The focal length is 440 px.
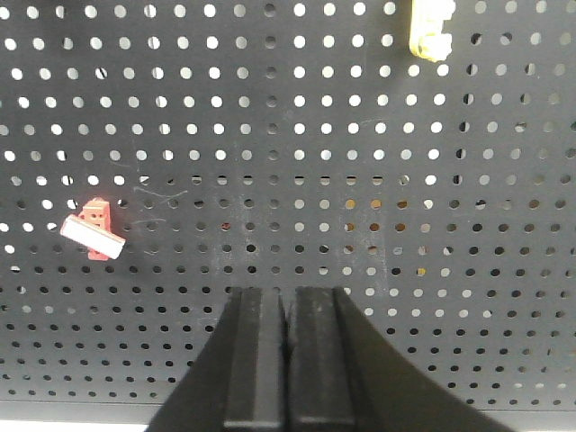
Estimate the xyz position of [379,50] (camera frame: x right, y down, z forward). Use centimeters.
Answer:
(5.0, -8.3, 24.3)

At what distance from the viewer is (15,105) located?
0.853ft

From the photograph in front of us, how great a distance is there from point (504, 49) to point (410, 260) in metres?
0.134

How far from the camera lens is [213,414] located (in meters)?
0.067

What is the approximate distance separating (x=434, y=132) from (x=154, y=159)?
16.6cm

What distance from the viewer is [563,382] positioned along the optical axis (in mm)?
325

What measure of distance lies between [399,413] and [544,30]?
0.243 m

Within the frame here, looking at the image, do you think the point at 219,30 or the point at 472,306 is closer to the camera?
the point at 219,30

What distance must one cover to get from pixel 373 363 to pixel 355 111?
0.644 feet

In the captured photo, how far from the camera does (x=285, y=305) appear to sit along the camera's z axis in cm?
29.8

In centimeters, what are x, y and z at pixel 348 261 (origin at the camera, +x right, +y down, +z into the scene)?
(4.1, 3.9, 29.2)

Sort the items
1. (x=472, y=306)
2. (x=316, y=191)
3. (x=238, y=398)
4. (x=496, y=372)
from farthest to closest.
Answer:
(x=496, y=372) > (x=472, y=306) > (x=316, y=191) > (x=238, y=398)

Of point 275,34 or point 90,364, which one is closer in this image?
point 275,34

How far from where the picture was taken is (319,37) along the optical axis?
0.242m

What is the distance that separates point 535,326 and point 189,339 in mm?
240

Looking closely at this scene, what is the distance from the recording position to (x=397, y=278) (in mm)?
296

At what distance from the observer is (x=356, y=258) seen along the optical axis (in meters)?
0.291

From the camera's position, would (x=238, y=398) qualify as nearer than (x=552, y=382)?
Yes

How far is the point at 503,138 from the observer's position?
0.258 metres

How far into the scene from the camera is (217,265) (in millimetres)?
297

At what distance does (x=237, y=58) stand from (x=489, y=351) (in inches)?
10.21

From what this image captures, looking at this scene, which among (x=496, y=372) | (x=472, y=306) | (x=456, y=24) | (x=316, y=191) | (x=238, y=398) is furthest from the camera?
(x=496, y=372)

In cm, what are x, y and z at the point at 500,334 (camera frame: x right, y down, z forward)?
(14.7, 9.1, 30.9)
